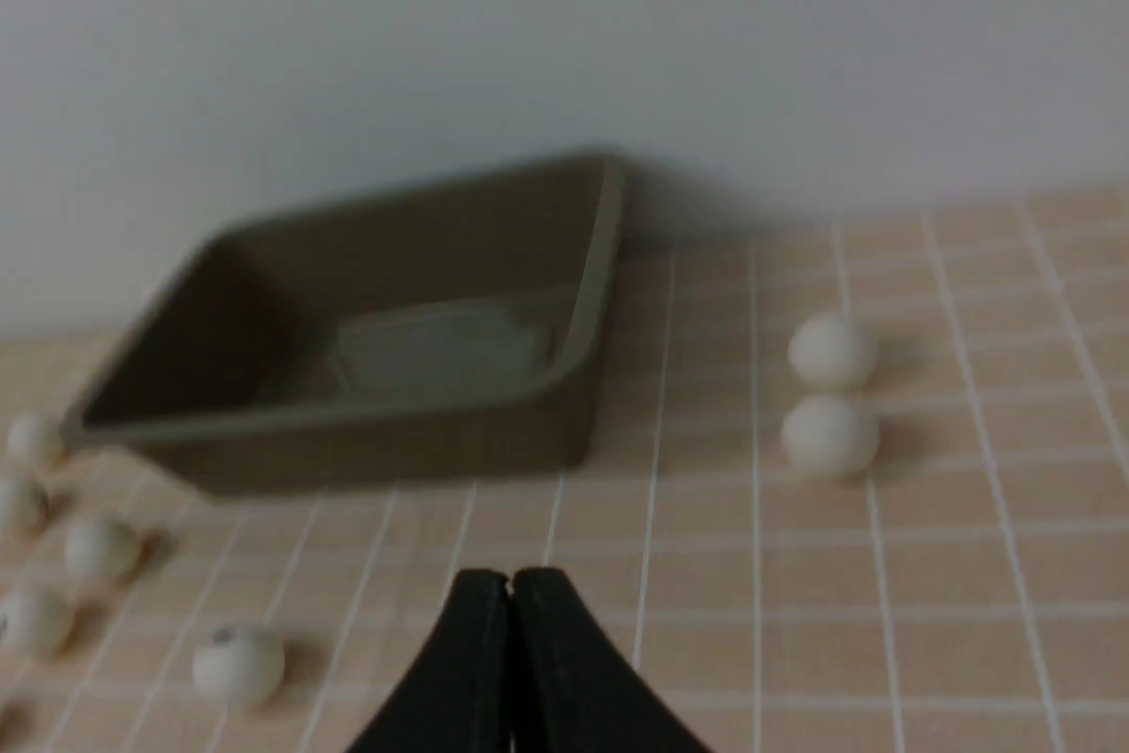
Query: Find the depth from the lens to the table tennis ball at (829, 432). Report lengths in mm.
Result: 401 mm
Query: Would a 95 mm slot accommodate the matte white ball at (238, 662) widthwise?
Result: yes
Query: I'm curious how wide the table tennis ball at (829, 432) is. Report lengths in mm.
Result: 39 mm
